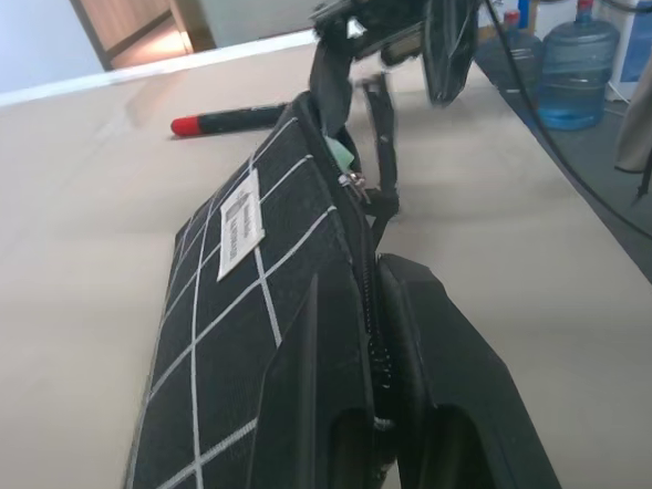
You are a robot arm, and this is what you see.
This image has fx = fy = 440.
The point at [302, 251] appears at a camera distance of 13.1 cm.
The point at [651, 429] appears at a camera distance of 14.6 cm.
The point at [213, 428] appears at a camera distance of 12.4 cm.
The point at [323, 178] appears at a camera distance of 14.6 cm.
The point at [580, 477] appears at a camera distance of 14.1 cm.
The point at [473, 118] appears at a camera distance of 35.9 cm.
